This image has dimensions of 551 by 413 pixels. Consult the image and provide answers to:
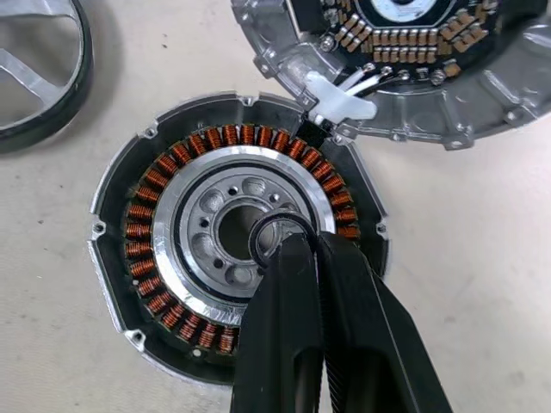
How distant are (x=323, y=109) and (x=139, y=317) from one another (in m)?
0.088

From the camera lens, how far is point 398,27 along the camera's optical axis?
89 millimetres

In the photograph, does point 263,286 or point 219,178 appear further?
point 219,178

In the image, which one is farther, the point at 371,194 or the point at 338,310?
the point at 371,194

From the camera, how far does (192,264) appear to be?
109mm

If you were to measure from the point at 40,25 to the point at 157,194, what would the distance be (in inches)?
3.74

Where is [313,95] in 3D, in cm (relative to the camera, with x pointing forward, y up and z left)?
(11.0, 3.6, -1.3)

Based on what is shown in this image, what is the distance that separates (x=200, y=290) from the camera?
10.8 cm

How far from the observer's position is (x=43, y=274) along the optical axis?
0.121m

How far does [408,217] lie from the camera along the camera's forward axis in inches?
5.79

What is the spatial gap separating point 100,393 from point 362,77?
13.5 centimetres

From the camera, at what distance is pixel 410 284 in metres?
0.141

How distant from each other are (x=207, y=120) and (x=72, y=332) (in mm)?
89

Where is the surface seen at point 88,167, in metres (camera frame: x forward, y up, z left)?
(0.132, 0.015, 0.072)

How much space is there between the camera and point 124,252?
10.8 cm

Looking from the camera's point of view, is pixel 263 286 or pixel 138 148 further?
pixel 138 148

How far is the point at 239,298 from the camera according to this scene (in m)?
0.109

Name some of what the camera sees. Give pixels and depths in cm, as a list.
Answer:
- motor housing (237, 259): 11.1 cm
- white connector (339, 104): 10.9 cm
